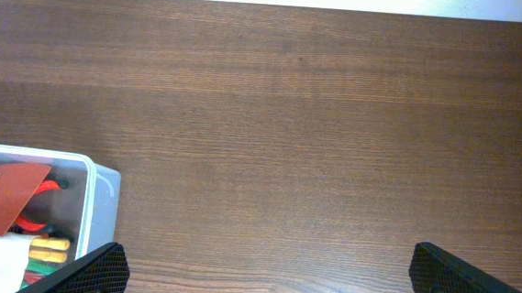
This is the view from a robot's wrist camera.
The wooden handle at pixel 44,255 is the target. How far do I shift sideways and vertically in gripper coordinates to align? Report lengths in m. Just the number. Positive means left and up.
+0.271, -0.196
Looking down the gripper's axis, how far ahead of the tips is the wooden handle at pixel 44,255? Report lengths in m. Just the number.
0.200
